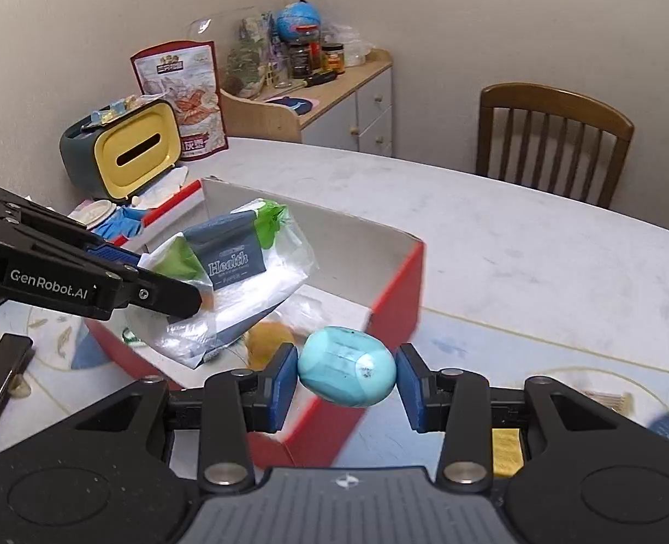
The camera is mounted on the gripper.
[INFO] the point at (427, 131) vs the point at (197, 51) farther: point at (427, 131)
[INFO] the point at (326, 134) to the point at (197, 51) dist (metres): 0.344
[INFO] camera-to-point at (337, 89) distance (metres): 0.905
[INFO] the point at (544, 373) distance from lens (metres): 0.342
[INFO] sensor-to-point at (465, 142) distance (metres): 1.199
[INFO] the point at (326, 134) or the point at (420, 195) nearer camera: point at (420, 195)
